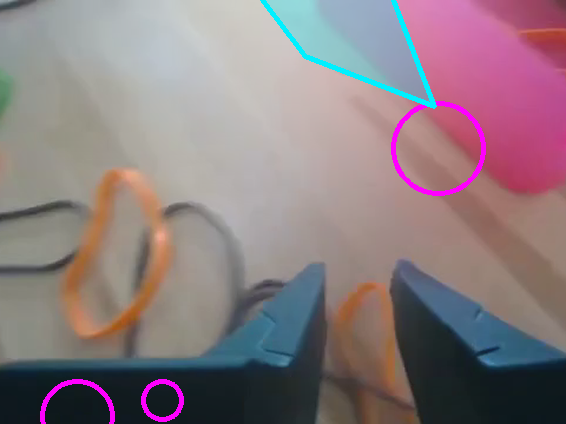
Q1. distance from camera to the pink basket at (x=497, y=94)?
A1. 12.6cm from the camera.

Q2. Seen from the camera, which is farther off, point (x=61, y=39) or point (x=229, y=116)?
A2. The more distant is point (x=61, y=39).

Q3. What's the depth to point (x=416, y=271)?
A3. The depth is 9.4cm.

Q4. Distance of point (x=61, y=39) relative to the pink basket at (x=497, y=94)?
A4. Just about 23.2cm.

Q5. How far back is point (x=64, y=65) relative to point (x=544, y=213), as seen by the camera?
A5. About 7.1cm further away.

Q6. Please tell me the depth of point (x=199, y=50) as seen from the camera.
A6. Looks like 21.6cm.

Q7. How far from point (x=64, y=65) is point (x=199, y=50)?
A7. The distance is about 7.4cm.

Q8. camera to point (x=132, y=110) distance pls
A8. Roughly 20.2cm from the viewpoint.

